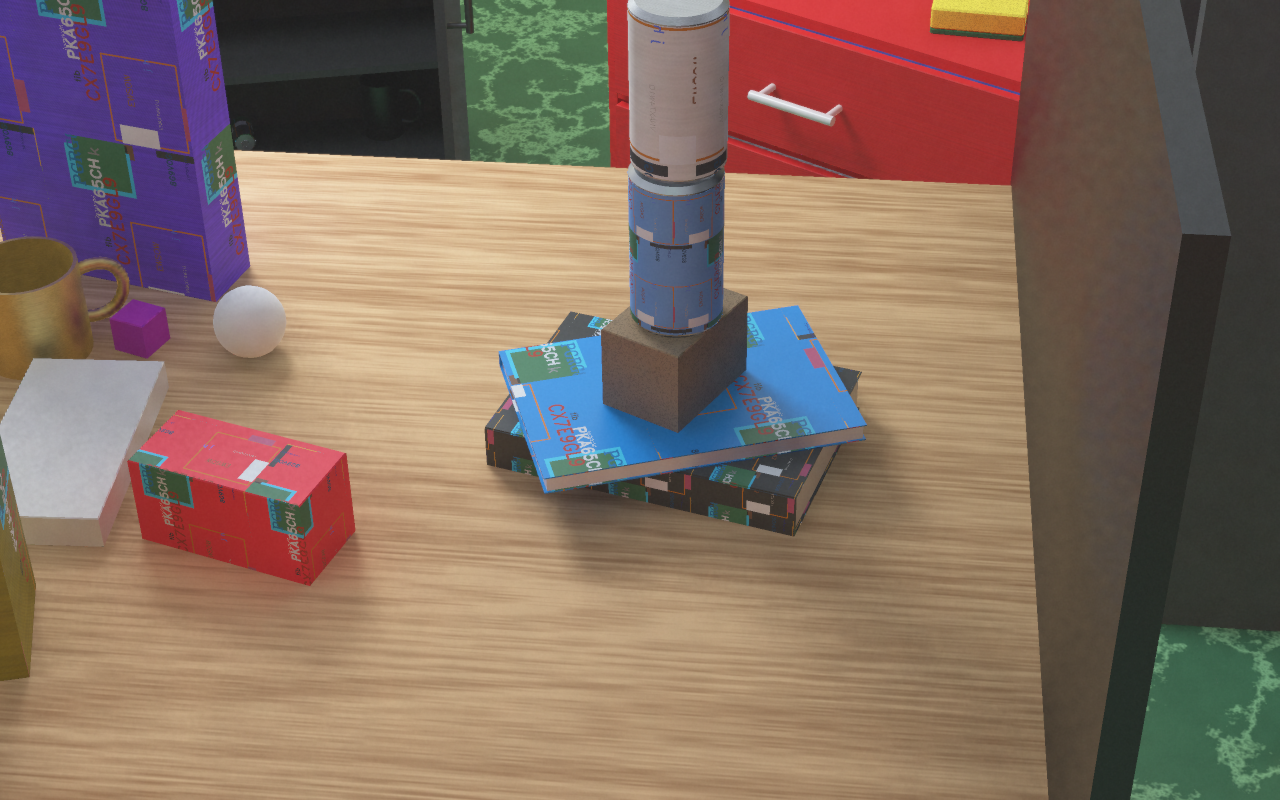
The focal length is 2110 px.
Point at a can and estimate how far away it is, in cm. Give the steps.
Position in the image: (678, 88)
Endpoints: (629, 92), (727, 92)
Size in pixels = 727 - 629 = 98 px
True size ~ 6.4 cm
Distance = focal length * true size / size in pixels = 2110 * 6.4 / 98 = 137.8 cm
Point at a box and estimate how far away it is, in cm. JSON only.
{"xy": [672, 366], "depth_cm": 146.7}
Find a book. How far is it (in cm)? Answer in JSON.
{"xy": [730, 429], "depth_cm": 150.2}
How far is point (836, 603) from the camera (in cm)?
142.2
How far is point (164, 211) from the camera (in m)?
1.693
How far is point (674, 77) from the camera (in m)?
1.359
